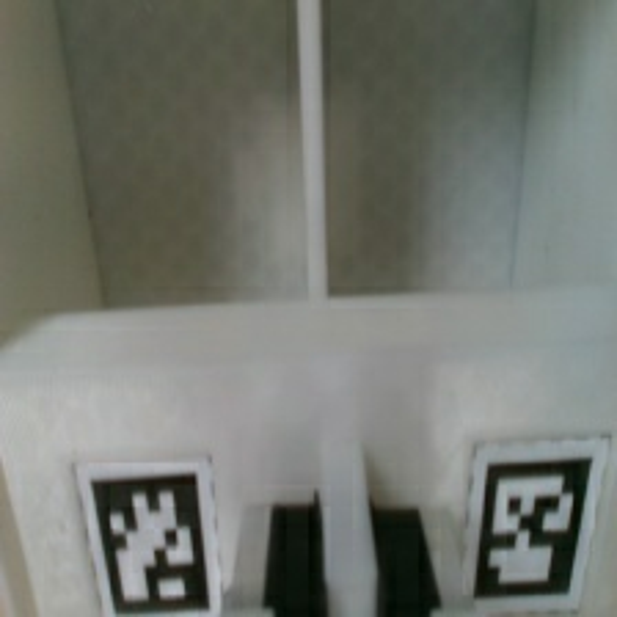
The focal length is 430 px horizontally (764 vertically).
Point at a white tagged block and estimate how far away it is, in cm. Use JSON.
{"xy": [152, 538], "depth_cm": 7.2}
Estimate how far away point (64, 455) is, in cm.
6.8
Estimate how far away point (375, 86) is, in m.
0.118
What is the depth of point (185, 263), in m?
0.129
